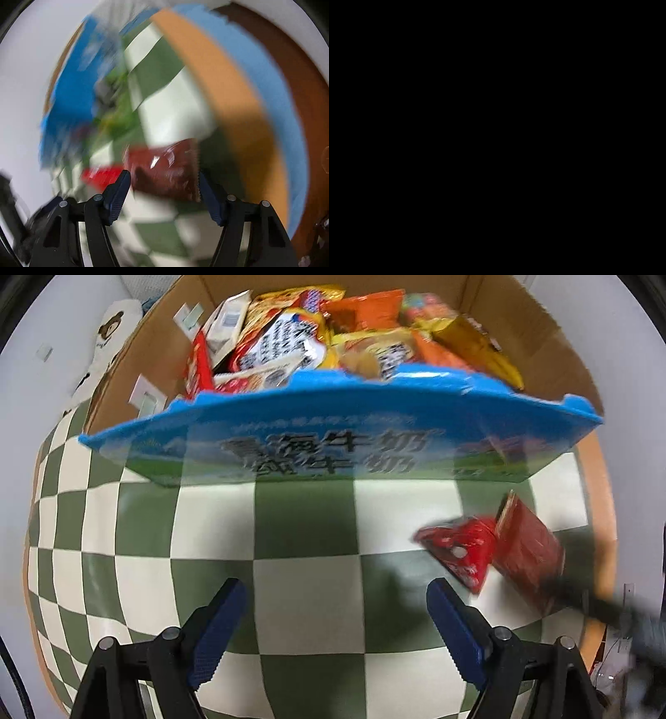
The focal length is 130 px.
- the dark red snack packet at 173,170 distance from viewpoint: 0.114 m
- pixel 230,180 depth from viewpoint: 0.095 m
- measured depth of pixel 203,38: 0.103 m
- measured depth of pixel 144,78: 0.157 m
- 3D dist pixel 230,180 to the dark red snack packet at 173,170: 0.053 m
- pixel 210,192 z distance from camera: 0.078 m
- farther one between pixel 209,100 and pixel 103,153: Pixel 103,153
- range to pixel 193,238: 0.109 m
